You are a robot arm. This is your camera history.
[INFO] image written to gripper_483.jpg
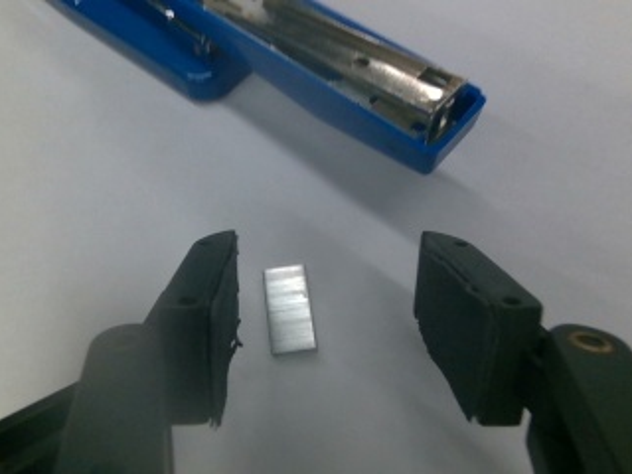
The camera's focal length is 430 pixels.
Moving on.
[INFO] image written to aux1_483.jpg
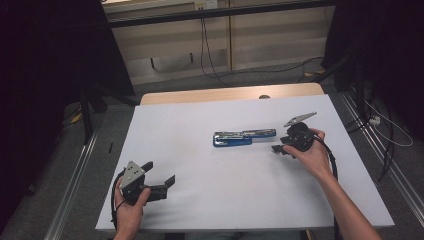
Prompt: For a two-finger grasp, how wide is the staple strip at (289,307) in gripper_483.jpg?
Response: 1.2 centimetres

